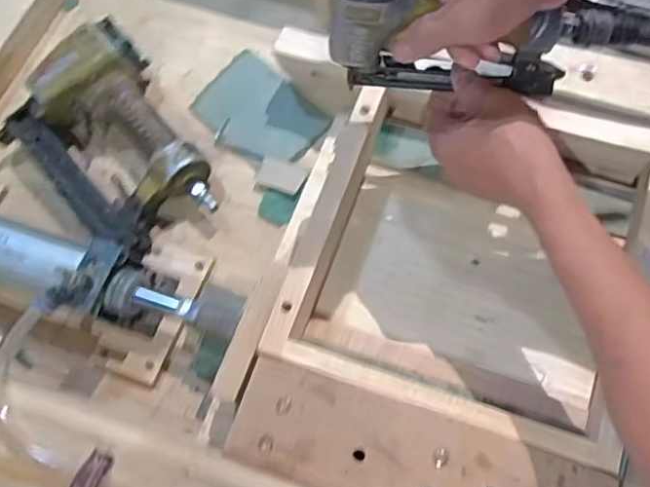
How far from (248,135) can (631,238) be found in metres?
0.385

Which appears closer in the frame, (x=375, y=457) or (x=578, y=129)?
(x=375, y=457)

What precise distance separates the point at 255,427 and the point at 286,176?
248 mm

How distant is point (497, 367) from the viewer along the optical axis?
501 millimetres

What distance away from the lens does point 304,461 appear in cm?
45.1

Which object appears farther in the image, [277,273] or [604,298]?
[277,273]

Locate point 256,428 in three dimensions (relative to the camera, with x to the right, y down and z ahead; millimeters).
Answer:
(-48, 138, 464)

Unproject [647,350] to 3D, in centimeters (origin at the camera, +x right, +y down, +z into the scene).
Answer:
(18.8, 6.3, 32.6)

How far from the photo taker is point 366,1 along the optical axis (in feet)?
1.268

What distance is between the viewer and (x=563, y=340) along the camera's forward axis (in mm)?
505

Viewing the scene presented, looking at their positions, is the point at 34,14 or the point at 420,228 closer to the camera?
the point at 420,228

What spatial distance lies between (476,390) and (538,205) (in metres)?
0.183

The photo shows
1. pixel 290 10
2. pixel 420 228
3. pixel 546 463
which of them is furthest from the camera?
pixel 290 10

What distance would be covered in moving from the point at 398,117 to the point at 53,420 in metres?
0.399

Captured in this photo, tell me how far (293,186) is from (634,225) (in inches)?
12.60

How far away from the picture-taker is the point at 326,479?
443 millimetres

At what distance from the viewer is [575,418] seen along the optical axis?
0.471 meters

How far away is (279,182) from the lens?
60.3 cm

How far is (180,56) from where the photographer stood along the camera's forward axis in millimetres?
686

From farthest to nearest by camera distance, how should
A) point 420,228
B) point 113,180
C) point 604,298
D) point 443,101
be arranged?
point 113,180 → point 420,228 → point 443,101 → point 604,298

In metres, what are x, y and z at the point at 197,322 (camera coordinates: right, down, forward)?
(-0.100, 0.064, 0.507)

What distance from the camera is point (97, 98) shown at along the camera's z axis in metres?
0.633

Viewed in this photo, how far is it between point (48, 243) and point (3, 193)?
14.7 cm
